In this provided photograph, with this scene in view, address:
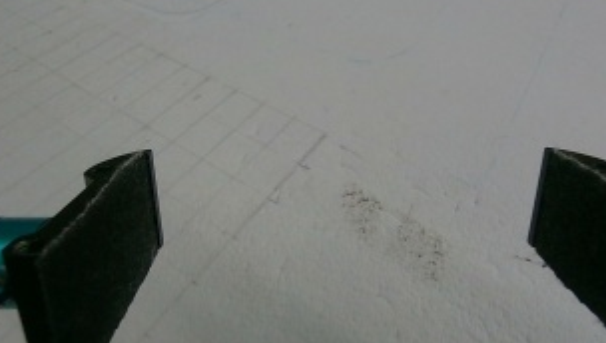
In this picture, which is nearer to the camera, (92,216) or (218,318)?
(92,216)

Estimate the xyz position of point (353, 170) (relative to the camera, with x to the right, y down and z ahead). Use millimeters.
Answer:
(24, -1, 202)

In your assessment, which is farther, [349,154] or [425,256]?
[349,154]

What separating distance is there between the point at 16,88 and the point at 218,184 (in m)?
0.136

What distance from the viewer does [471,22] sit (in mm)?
286

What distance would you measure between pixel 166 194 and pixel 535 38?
0.806 ft

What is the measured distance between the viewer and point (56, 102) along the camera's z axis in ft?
0.748

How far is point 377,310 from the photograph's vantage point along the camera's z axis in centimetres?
16.0

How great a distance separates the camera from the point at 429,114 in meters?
0.228

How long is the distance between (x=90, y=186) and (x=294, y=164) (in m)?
0.131

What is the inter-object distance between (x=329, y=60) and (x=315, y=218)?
4.41 inches

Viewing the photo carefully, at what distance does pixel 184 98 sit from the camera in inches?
9.12

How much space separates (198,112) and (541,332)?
0.585 ft

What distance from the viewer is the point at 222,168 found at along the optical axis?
201mm

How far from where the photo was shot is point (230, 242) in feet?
0.580

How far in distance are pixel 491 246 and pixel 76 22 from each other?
0.278m

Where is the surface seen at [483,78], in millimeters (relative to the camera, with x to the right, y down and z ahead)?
(104, -53, 248)

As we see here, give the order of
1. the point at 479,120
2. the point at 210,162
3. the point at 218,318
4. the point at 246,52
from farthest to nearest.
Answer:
the point at 246,52 > the point at 479,120 > the point at 210,162 > the point at 218,318

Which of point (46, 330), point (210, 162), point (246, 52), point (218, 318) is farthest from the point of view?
point (246, 52)

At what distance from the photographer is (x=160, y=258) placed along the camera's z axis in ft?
0.561

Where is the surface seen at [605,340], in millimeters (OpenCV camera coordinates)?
(106, 59, 155)

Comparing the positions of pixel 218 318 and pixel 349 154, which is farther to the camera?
pixel 349 154

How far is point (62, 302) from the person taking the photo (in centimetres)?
6.3
